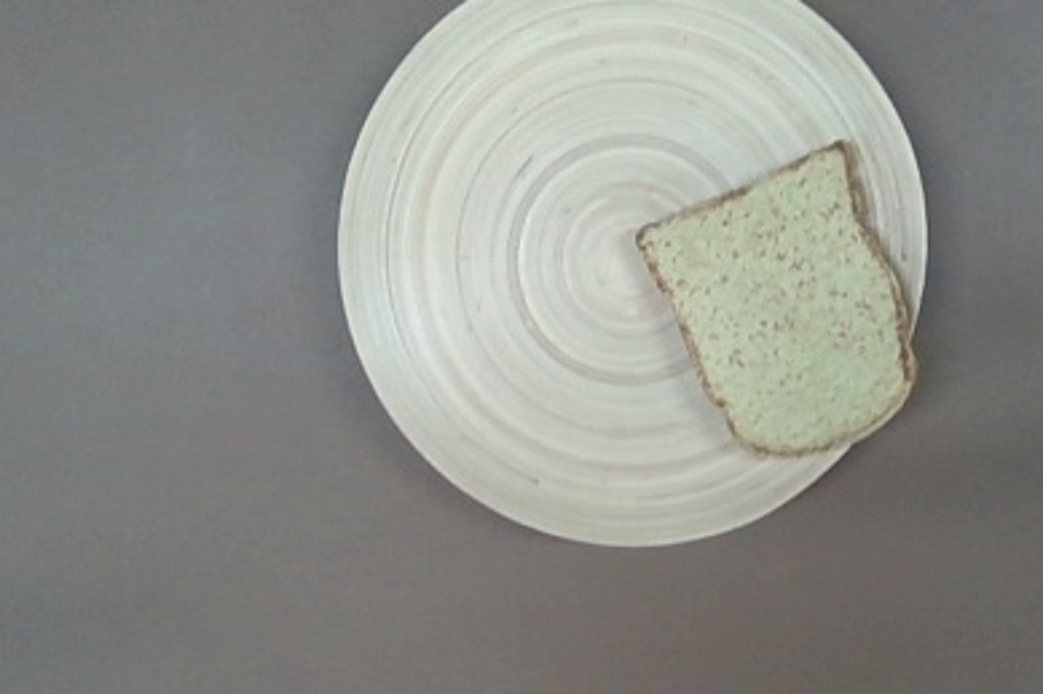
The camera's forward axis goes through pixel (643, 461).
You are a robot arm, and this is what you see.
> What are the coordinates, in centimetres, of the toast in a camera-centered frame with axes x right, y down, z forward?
(7.2, -8.2, 53.4)
